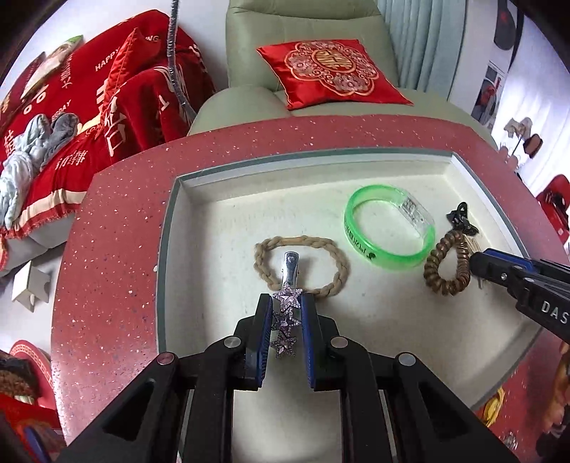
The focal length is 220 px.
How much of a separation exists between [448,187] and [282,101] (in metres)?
0.583

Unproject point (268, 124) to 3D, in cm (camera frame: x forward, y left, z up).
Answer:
(26.4, 2.5, 16.0)

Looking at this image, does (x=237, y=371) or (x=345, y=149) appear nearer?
(x=237, y=371)

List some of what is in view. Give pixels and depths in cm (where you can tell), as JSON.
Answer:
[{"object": "white tray", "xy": [213, 228], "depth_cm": 16.7}, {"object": "braided tan hair tie", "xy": [303, 240]}, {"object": "red cushion", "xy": [331, 71], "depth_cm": 49.7}, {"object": "red-covered sofa", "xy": [89, 106]}, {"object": "green bangle", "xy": [388, 232]}, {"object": "green armchair", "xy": [302, 26]}]

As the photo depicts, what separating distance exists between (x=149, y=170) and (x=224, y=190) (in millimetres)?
138

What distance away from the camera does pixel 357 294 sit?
135 millimetres

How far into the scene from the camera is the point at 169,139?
0.483 metres

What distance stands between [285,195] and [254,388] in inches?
5.91

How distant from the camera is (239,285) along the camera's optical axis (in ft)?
0.465

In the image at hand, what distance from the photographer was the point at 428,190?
0.193 meters

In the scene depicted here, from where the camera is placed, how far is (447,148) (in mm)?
254

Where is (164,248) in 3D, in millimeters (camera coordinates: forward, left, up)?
(122, 77, -3)

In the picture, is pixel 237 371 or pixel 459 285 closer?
pixel 237 371

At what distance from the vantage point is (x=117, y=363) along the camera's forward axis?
0.355 ft

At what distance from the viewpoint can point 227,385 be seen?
5.8 cm

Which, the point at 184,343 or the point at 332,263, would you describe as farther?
the point at 332,263

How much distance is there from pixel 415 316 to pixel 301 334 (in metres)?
0.078

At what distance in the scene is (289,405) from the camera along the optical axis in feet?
0.329
